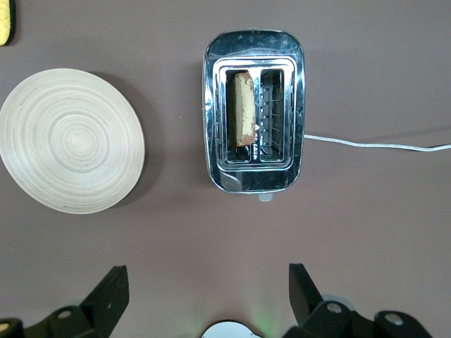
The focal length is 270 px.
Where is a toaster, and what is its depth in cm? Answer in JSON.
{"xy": [254, 179], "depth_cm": 43.8}
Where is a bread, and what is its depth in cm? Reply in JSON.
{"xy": [244, 108], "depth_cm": 37.2}
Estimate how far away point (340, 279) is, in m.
0.688
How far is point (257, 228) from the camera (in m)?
0.651
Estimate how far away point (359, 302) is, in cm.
70.4
